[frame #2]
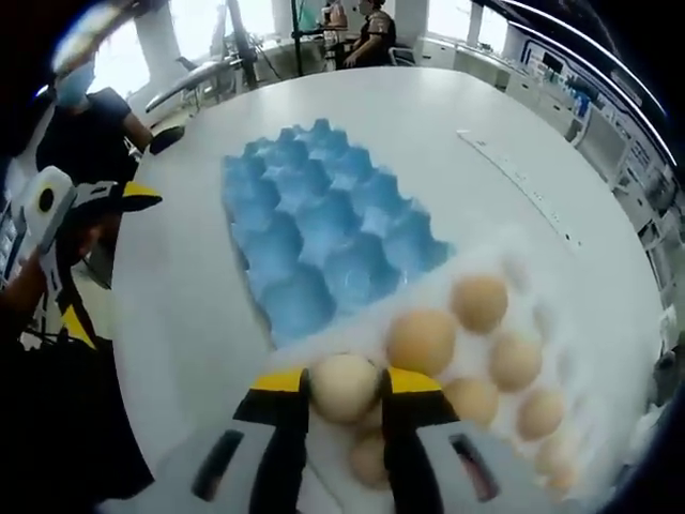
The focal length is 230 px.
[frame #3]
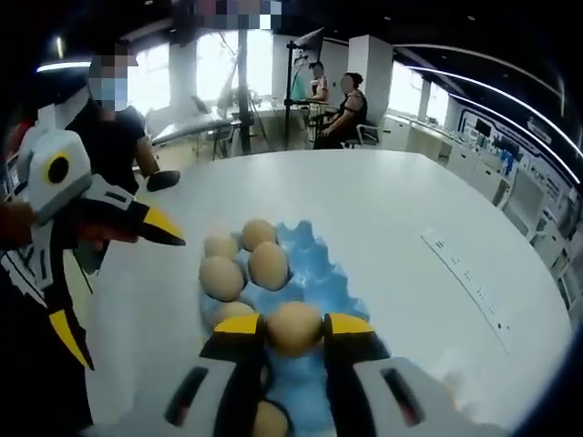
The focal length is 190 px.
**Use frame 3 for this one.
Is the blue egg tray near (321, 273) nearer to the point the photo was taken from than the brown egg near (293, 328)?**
No.

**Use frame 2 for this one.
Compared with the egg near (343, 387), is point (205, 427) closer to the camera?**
No.

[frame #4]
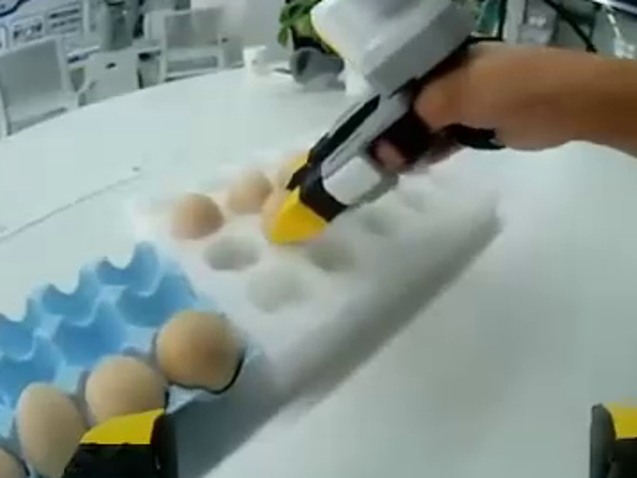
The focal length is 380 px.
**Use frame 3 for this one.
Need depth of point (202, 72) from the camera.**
It's roughly 263.8 cm from the lens.

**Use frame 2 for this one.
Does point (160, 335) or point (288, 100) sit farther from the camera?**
It's point (288, 100).

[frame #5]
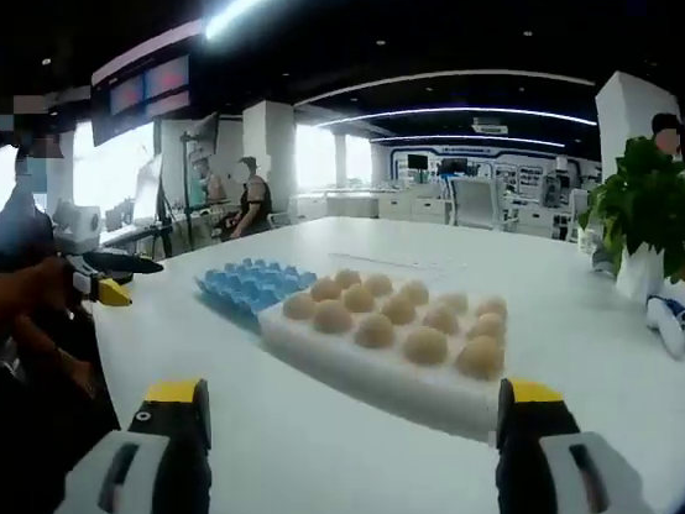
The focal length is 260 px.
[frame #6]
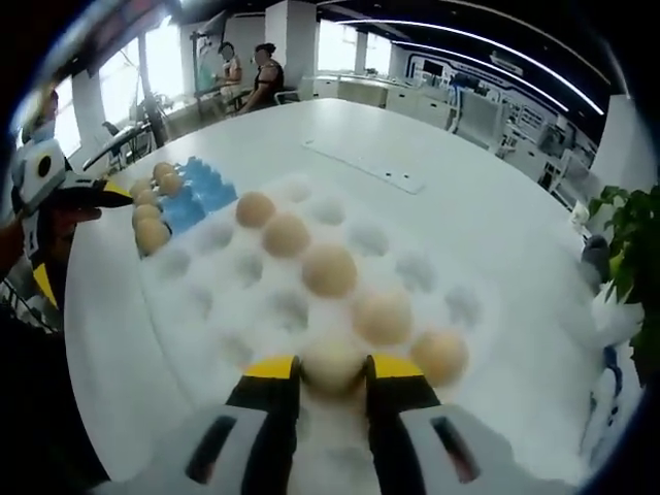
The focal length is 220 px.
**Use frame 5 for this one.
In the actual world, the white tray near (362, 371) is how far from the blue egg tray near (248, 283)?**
roughly 24.6 cm

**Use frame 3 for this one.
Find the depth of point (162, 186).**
The camera is 39.3 cm from point (162, 186).

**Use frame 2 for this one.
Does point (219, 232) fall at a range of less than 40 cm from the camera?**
Yes.

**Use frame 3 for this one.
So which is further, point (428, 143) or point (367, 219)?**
Point (428, 143) lies farther out.

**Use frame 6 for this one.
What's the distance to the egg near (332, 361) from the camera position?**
10.6 cm, roughly.

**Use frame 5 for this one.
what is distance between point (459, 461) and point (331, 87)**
Looks like 491.5 cm.

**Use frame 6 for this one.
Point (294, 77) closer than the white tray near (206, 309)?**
No.

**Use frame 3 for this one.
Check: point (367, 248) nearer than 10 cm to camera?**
No.

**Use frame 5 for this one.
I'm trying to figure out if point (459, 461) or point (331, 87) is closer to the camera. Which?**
Looks like point (459, 461).

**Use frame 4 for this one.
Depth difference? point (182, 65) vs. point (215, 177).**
Point (182, 65) sits 209.9 cm further back.

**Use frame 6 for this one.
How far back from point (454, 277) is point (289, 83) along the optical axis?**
That's about 152.0 cm.

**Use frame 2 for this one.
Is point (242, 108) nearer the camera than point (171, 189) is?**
No.

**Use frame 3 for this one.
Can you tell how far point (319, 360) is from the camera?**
It's roughly 13.1 cm from the lens.

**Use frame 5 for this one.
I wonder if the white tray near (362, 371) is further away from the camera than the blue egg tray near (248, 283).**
No.

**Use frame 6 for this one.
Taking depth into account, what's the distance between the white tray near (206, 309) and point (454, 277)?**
It comes to 21.1 cm.

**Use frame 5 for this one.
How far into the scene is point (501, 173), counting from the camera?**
That's 559.8 cm.

